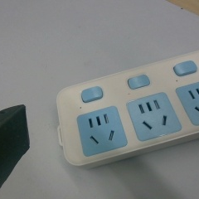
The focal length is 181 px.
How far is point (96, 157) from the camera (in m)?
0.133
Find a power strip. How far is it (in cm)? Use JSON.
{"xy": [156, 112], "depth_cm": 14.2}
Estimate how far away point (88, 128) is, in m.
0.143
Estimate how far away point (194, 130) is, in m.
0.132
